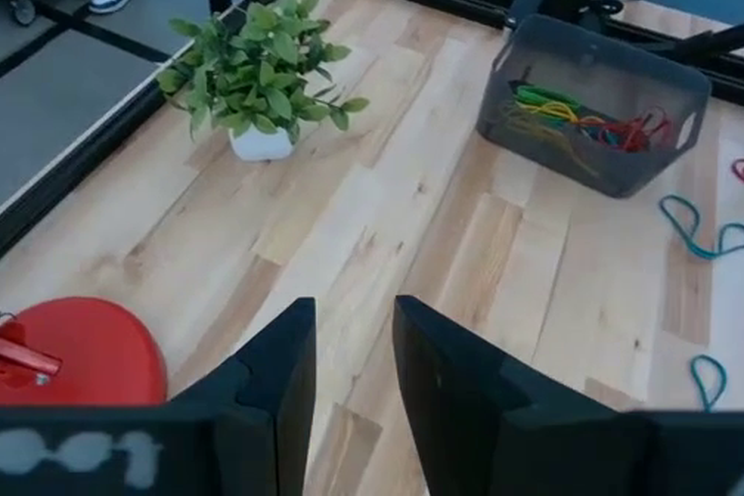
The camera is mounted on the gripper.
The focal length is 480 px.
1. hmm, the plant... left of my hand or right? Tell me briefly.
The lateral correction needed for the plant is to the left.
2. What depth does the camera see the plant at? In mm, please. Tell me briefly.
Looking through the camera, the plant is about 389 mm away.
